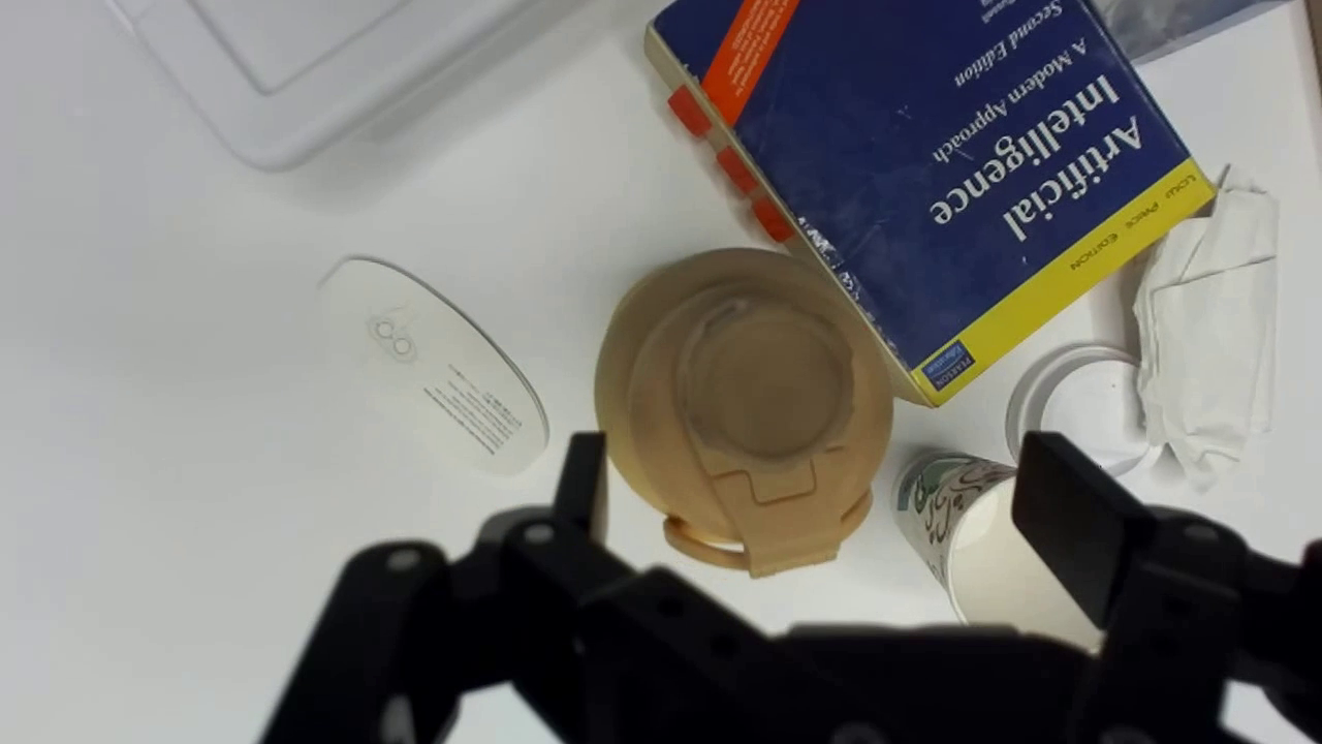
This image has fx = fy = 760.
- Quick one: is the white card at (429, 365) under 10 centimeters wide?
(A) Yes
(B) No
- (A)
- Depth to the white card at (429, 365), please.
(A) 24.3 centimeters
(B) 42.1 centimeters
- (B)
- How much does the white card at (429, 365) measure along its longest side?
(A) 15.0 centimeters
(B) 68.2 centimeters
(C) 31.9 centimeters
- (A)
